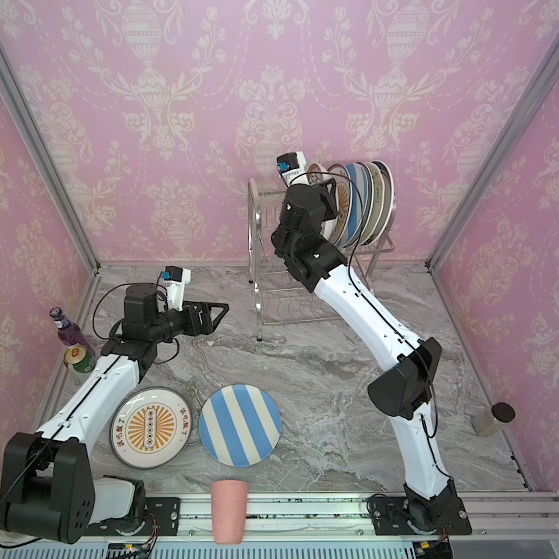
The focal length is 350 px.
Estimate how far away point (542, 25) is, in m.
0.734
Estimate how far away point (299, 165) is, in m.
0.663
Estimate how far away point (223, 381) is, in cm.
95.7
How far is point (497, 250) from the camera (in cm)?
97.2
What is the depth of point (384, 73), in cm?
81.1
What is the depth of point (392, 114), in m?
0.879
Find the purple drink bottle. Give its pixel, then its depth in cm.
(69, 333), 89.3 cm
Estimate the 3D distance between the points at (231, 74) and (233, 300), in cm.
61.3
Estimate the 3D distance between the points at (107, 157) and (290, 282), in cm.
66.5
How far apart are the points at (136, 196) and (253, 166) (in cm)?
36.6
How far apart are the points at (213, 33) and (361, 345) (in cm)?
85.7
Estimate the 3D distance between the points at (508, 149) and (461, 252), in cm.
32.2
